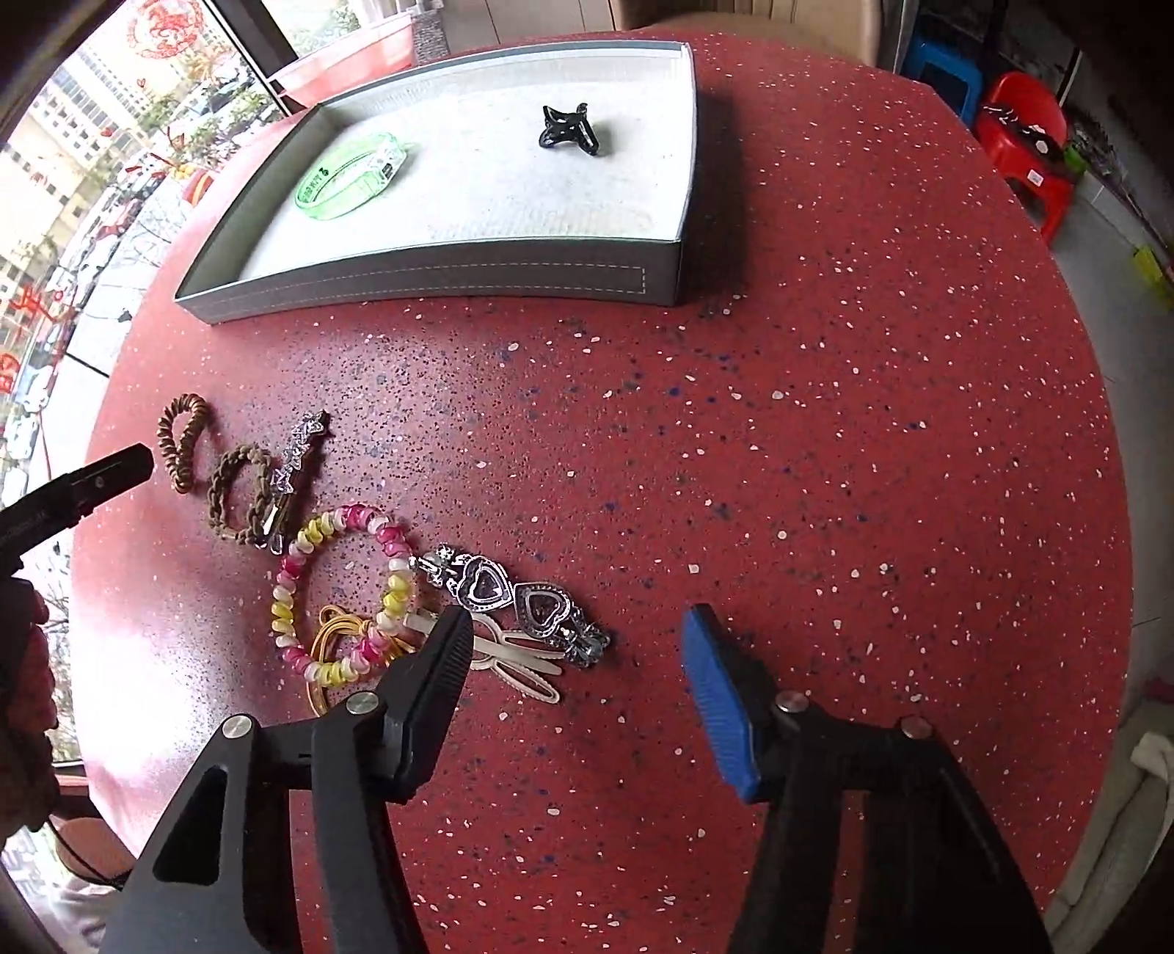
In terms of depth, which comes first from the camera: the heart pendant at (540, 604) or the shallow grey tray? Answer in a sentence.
When the heart pendant at (540, 604) and the shallow grey tray are compared by distance to the camera, the closer is the heart pendant.
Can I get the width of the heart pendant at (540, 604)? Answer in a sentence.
A gripper closing on the heart pendant at (540, 604) needs an opening of about 1.8 cm.
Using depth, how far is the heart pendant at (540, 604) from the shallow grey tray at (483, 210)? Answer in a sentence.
The vector from the heart pendant at (540, 604) to the shallow grey tray at (483, 210) has a length of 18.0 cm.
